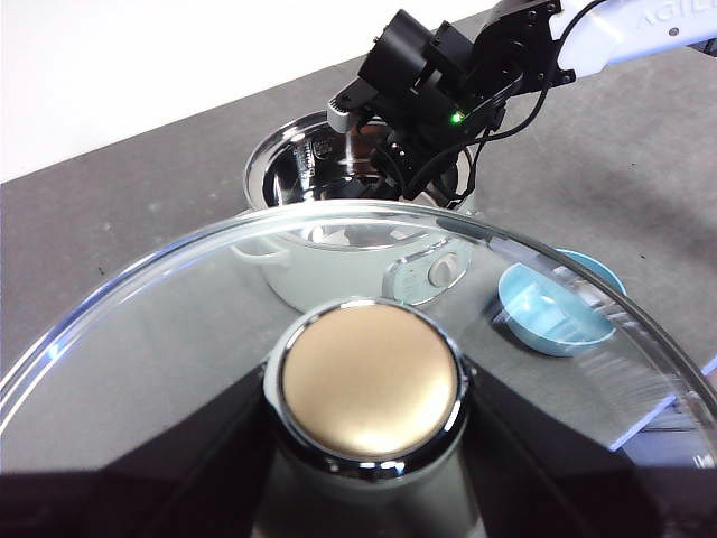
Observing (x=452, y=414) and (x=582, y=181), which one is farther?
(x=582, y=181)

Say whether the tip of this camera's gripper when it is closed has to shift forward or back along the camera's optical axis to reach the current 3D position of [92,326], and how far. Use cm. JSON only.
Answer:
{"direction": "forward", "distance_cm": 3.5}

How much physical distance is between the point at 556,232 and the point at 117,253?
554 millimetres

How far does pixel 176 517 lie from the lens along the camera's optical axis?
7.3 cm

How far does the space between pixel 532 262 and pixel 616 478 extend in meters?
0.126

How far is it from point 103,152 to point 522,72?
683 millimetres

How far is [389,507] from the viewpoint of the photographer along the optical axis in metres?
0.102

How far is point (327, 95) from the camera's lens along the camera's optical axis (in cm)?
88.2

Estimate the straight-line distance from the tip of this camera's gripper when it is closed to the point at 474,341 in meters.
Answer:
0.432

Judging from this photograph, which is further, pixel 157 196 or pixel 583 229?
pixel 157 196

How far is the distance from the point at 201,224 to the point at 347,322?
618mm

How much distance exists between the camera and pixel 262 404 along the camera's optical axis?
0.353 feet

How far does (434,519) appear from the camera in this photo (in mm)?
113

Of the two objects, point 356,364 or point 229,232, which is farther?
point 229,232

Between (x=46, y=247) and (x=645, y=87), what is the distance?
92.9 centimetres

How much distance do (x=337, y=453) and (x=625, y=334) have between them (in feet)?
0.388

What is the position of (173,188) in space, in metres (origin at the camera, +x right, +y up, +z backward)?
(-0.280, 0.117, -0.736)

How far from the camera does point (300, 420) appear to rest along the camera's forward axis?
0.093 m

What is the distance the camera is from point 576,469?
7.7 cm

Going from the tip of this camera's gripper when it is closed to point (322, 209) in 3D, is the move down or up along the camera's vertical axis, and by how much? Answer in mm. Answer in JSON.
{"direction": "up", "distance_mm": 51}

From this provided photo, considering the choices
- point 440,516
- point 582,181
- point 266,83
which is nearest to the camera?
point 440,516

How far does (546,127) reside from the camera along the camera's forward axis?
77.7 centimetres

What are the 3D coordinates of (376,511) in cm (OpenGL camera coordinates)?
(0.2, -4.9, -10.2)

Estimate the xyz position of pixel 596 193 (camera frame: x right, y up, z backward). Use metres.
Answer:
(0.302, 0.101, -0.671)

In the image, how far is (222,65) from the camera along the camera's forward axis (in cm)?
84.6

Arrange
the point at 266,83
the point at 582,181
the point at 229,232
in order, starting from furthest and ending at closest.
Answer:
the point at 266,83
the point at 582,181
the point at 229,232

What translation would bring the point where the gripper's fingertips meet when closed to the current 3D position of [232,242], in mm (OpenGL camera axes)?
(-51, 37, -60)
